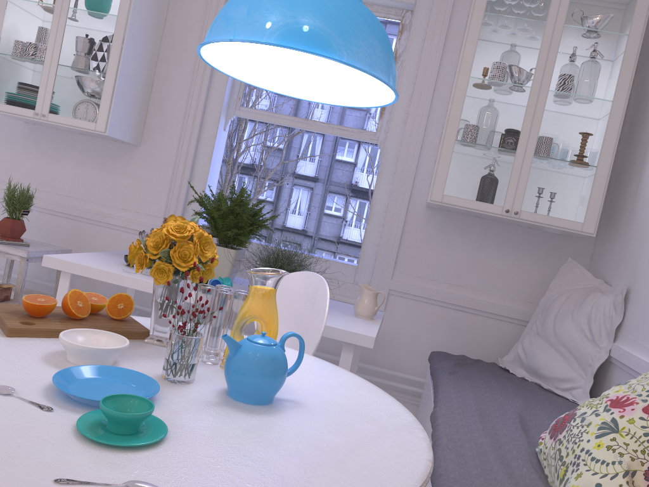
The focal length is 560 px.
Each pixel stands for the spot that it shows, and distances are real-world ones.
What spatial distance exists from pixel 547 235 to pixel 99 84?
263cm

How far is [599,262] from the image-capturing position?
296 centimetres

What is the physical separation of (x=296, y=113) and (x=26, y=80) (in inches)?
61.1

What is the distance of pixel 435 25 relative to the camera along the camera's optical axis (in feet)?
10.5

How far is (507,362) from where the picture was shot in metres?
3.00

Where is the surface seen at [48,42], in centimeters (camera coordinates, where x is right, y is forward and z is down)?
(-155, 316, -113)

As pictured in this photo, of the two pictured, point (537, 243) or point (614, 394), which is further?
point (537, 243)

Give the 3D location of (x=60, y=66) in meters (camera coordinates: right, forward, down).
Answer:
(-1.48, 3.15, -0.99)

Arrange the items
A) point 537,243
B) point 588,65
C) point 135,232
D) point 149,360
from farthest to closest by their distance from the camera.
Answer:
point 135,232
point 537,243
point 588,65
point 149,360

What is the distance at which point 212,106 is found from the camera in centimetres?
347

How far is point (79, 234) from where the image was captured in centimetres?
358

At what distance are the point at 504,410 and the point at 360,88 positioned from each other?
1.29m

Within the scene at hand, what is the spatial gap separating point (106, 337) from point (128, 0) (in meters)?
2.42

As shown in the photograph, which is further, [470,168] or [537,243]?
[537,243]

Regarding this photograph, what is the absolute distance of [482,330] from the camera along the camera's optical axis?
3.20 metres

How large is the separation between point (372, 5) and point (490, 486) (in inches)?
113

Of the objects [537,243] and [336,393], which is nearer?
[336,393]

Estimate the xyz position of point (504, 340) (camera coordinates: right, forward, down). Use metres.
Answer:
(1.02, 3.18, 0.55)

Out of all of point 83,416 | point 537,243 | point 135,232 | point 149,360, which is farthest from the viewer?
point 135,232

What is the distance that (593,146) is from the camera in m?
2.72

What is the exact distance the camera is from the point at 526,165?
2768 mm

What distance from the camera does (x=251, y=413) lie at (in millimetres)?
1144

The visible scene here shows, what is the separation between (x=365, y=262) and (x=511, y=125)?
1.12m
